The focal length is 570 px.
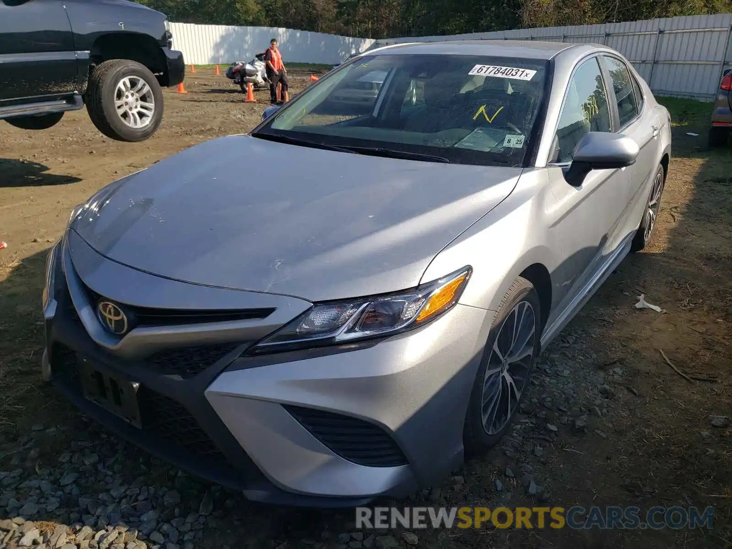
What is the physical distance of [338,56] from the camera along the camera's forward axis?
128 ft

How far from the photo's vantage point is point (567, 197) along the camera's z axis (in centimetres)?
259

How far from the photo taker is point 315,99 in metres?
3.36

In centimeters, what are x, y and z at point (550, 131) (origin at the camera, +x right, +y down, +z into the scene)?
(85, -65, 263)

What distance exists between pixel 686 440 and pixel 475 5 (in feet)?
107

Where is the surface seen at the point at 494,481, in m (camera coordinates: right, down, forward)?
(0.51, 0.83, 2.30)

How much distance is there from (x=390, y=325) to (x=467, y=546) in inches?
34.6

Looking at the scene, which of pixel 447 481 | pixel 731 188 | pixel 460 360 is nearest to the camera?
pixel 460 360

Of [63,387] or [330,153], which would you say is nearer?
[63,387]

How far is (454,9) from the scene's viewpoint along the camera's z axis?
107 feet

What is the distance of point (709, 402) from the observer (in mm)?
2877

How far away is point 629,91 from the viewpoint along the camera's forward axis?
157 inches

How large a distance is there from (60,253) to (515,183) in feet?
6.17

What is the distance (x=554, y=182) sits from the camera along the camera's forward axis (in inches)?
99.3

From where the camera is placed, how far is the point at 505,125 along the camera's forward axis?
2.72 meters

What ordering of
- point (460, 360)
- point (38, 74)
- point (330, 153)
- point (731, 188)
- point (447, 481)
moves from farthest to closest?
point (731, 188) > point (38, 74) > point (330, 153) > point (447, 481) > point (460, 360)

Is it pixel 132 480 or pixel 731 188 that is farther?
pixel 731 188

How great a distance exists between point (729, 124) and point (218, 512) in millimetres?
8703

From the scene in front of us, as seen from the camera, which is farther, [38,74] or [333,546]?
[38,74]

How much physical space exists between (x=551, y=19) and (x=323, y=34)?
17948 millimetres

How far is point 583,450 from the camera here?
2.50 meters

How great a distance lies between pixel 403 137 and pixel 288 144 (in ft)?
1.95

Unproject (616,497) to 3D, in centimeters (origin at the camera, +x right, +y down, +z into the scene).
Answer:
(99, 88, 226)
